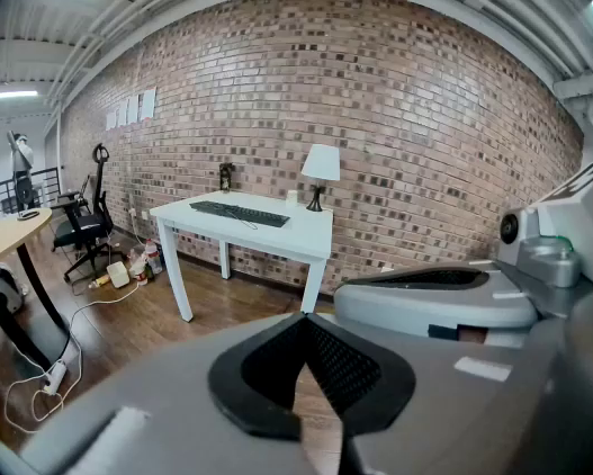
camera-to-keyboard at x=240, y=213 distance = 26.7 in
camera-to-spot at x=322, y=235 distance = 25.0 in
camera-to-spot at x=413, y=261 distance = 42.4 in
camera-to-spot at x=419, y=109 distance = 28.5 in
